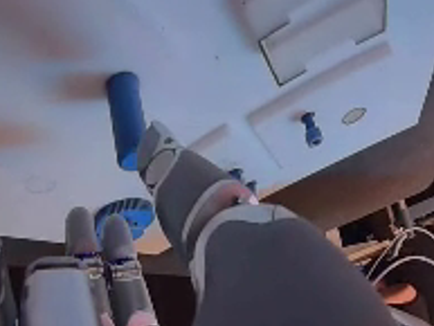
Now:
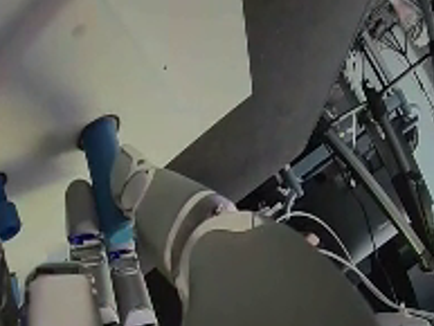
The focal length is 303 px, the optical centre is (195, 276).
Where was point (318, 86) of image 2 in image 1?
out of view
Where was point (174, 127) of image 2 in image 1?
[375, 131]
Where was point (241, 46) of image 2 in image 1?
[423, 96]
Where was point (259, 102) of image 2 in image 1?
[418, 133]
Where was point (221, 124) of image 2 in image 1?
[393, 141]
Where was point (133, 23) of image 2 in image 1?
[392, 72]
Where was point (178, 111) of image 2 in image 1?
[382, 122]
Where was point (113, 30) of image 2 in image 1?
[385, 72]
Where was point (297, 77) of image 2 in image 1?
out of view
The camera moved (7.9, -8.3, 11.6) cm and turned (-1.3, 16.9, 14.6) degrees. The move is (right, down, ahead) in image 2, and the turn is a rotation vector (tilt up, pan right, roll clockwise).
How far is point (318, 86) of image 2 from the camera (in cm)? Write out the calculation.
Match in image 1: out of view, so can't triangulate
Estimated depth ≈ 29.3 cm
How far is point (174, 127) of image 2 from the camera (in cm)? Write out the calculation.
Match in image 1: (375, 131)
Lens distortion: too large to triangulate
Estimated depth ≈ 18.8 cm
